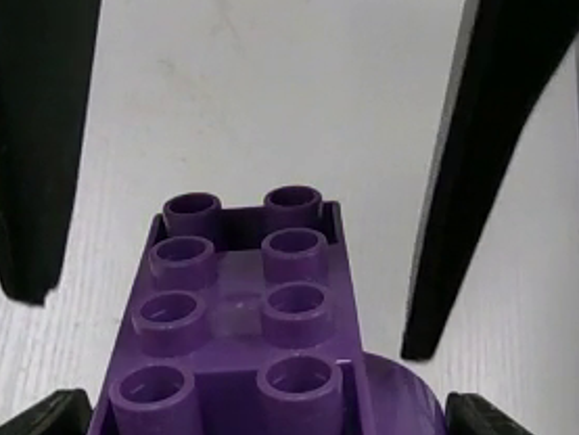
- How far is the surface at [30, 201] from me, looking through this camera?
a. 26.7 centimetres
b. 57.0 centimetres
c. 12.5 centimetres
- c
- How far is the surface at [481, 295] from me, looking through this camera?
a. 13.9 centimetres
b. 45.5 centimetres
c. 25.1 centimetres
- b
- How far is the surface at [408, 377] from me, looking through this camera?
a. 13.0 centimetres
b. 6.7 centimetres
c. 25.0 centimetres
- a
